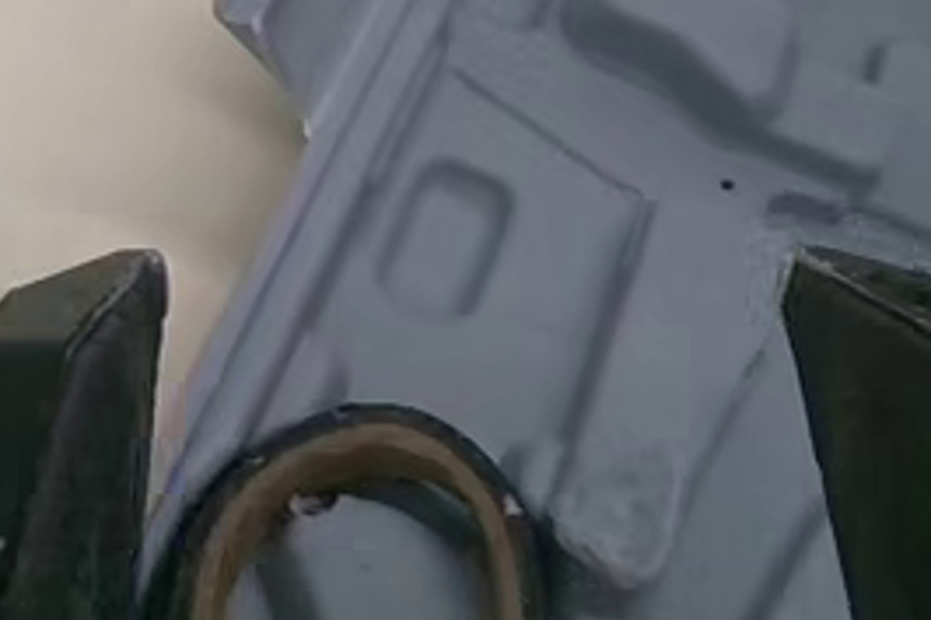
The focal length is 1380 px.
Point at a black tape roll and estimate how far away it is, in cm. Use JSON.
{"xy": [358, 446], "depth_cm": 15.8}
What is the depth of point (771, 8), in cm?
19.8
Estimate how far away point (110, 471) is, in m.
0.086
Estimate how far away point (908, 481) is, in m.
0.081
